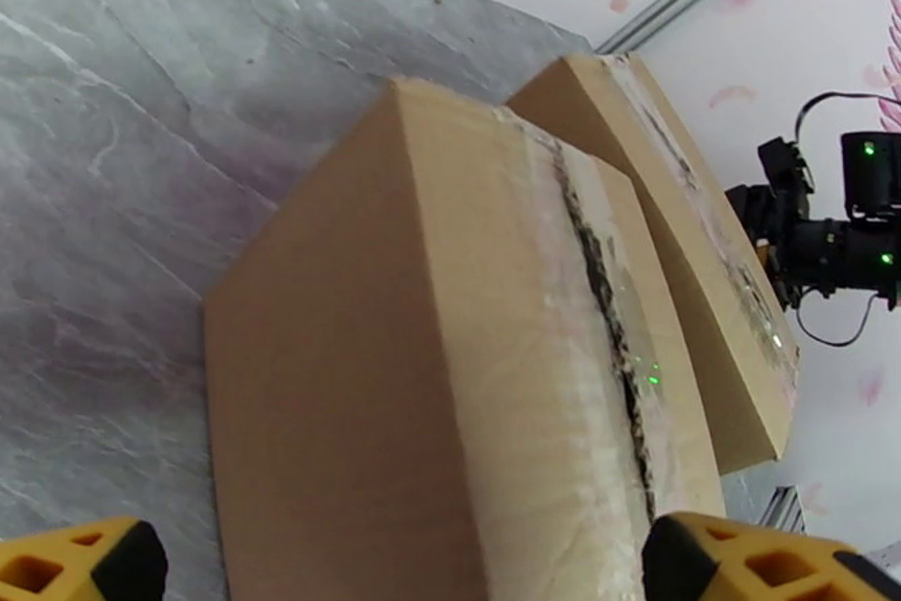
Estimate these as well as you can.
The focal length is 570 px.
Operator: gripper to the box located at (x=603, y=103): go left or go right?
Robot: right
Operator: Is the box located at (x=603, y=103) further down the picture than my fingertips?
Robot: no
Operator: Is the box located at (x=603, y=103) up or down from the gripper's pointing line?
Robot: up
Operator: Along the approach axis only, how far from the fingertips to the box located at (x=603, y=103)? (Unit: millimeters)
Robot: roughly 199 millimeters
